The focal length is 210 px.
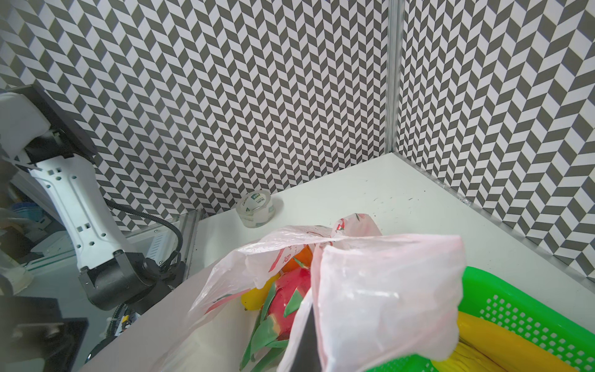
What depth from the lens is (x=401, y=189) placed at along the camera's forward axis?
62.3 centimetres

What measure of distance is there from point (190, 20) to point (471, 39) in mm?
616

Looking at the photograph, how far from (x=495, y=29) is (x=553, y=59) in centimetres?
11.8

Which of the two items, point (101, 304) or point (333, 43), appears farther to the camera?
point (333, 43)

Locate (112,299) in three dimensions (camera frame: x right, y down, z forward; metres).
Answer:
(-0.328, 0.153, 0.327)

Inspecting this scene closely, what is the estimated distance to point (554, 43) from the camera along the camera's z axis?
32.3 centimetres

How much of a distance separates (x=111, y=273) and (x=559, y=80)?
76.6cm

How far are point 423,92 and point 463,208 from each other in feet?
1.047

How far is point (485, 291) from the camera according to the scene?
0.955 ft

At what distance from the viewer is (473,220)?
1.626 feet

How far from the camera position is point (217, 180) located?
68.1 centimetres

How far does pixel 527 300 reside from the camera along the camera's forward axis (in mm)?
260

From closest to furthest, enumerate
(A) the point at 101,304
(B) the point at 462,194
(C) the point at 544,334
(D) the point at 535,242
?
(C) the point at 544,334, (A) the point at 101,304, (D) the point at 535,242, (B) the point at 462,194

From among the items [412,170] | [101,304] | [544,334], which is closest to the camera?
[544,334]

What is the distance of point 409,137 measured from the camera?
703 millimetres

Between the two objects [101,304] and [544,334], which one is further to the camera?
[101,304]

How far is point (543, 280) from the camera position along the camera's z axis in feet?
1.223

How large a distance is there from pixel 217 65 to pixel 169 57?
0.341 feet

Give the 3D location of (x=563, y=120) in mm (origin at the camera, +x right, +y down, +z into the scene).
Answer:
(396, -117, 336)

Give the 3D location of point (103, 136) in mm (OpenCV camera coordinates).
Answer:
(-551, -142, 530)

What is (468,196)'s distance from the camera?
1.803ft

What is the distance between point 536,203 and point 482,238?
111 millimetres

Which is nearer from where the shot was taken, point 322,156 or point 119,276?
point 119,276
